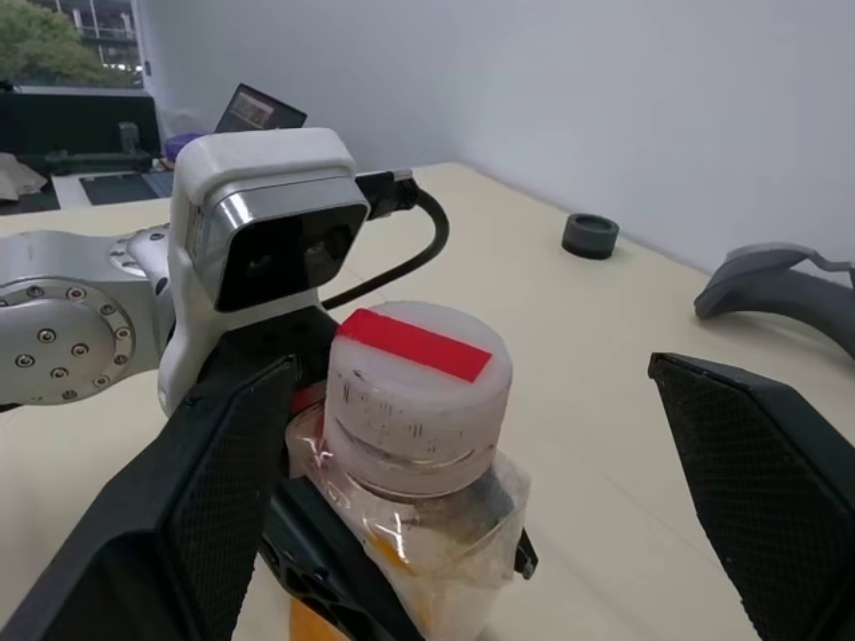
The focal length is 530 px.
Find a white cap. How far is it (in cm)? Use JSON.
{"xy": [410, 428], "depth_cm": 10.8}
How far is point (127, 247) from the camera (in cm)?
21.2
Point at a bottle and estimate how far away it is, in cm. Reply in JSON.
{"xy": [398, 453], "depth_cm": 11.1}
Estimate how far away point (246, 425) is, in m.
0.076
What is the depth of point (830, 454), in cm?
6.5
